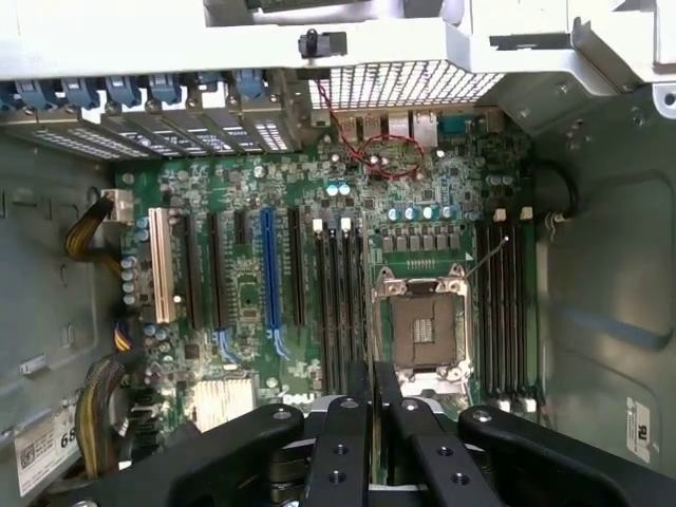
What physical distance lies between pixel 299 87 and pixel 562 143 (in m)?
0.183

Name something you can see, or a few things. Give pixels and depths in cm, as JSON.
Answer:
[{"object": "CPU socket", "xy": [429, 327], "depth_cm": 33.0}]

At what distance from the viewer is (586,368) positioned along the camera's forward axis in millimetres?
270

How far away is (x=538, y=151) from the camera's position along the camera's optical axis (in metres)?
0.318

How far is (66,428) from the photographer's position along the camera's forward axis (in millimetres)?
263

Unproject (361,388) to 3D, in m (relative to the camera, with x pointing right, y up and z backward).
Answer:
(0.007, -0.039, -0.125)

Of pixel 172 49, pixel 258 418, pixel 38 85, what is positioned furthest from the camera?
pixel 38 85

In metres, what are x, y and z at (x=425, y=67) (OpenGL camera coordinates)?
(0.047, 0.102, -0.220)

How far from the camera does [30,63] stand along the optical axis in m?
0.166

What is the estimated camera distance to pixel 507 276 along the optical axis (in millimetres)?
328

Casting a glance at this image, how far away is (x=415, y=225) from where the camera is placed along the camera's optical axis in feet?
1.069

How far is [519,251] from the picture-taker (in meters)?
0.327

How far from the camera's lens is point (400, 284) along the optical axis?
1.064 ft

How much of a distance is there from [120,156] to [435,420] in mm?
298

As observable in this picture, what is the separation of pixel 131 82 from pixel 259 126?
68 millimetres

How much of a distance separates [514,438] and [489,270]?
251 mm

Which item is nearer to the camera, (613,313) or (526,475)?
(526,475)

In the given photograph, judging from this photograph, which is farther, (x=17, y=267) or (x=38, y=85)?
(x=17, y=267)
